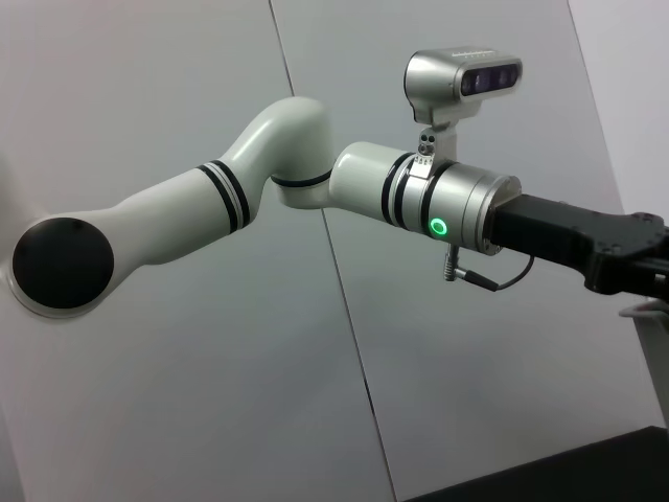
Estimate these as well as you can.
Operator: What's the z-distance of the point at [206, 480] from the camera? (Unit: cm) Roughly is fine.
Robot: Its depth is about 71 cm.
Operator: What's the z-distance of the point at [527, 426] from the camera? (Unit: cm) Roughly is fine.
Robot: Its depth is about 78 cm.
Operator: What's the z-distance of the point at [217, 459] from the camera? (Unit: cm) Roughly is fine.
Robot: Its depth is about 71 cm.
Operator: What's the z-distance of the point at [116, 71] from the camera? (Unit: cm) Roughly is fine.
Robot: Its depth is about 74 cm.
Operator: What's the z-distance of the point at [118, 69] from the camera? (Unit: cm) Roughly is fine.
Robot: Its depth is about 74 cm.
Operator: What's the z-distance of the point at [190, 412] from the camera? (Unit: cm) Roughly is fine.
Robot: Its depth is about 71 cm.
